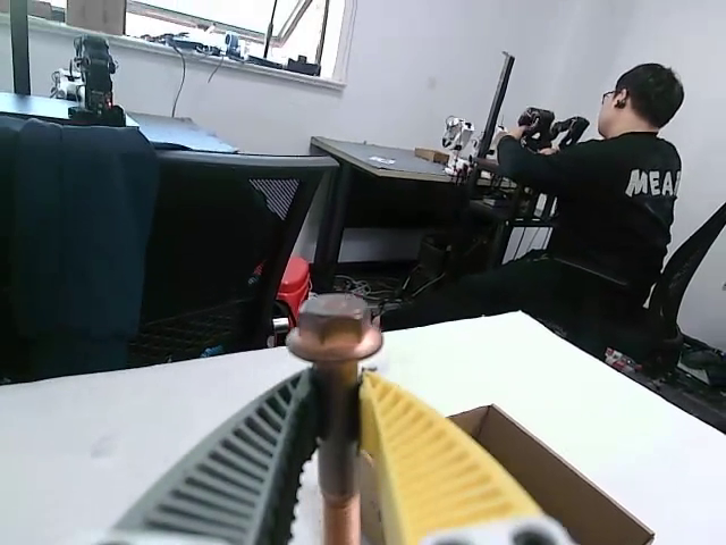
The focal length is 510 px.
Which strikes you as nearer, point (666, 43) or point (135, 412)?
point (135, 412)

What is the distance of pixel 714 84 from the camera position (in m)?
2.474

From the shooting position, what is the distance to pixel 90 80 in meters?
1.157

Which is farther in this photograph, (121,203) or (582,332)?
(582,332)

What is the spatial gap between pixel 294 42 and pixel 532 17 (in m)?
1.430

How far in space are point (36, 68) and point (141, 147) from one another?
1770 mm

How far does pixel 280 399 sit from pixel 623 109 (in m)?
1.797

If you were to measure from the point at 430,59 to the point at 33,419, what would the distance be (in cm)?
270.9

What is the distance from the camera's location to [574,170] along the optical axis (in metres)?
1.603

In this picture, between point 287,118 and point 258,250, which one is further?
point 287,118

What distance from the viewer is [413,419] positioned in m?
0.105

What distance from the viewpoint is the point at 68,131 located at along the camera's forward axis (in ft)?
1.873

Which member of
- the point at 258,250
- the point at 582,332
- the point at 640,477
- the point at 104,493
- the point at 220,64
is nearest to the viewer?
the point at 104,493

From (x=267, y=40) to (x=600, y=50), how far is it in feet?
6.189

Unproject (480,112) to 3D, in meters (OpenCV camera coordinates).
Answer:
(0.682, -0.960, 3.038)

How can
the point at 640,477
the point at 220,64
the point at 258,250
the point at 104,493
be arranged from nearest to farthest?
the point at 104,493
the point at 640,477
the point at 258,250
the point at 220,64

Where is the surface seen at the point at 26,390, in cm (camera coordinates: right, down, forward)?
(-33.5, 11.3, 50.7)

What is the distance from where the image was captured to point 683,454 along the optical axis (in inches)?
24.30

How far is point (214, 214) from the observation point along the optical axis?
74.5cm

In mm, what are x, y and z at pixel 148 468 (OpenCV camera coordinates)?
(-184, 163, 435)

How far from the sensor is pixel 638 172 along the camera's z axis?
1535mm

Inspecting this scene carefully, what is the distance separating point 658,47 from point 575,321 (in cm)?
188.0

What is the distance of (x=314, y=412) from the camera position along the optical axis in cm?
11.8
